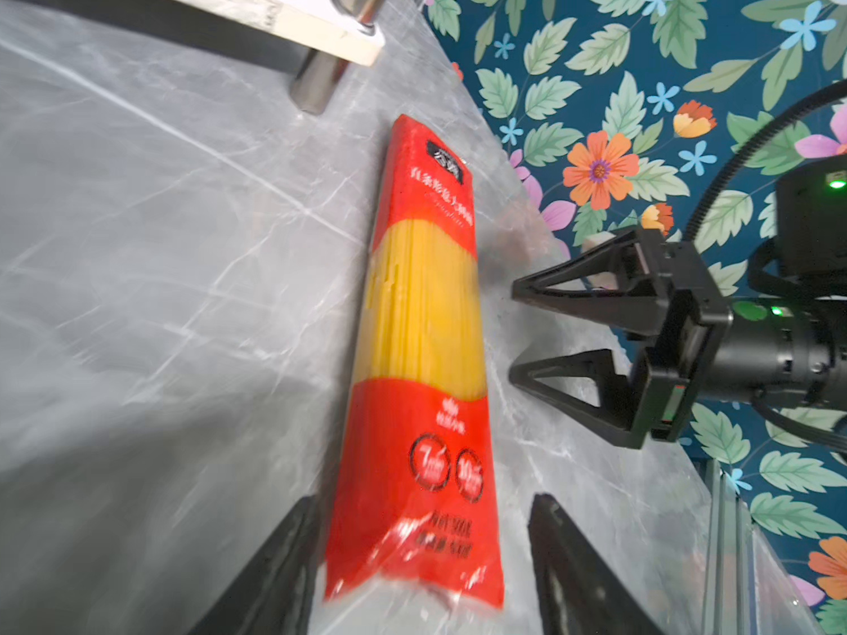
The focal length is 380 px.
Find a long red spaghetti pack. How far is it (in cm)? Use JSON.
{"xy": [415, 528], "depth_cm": 13.8}
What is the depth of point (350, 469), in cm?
14.8
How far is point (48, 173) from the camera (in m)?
0.146
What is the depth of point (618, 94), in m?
0.448
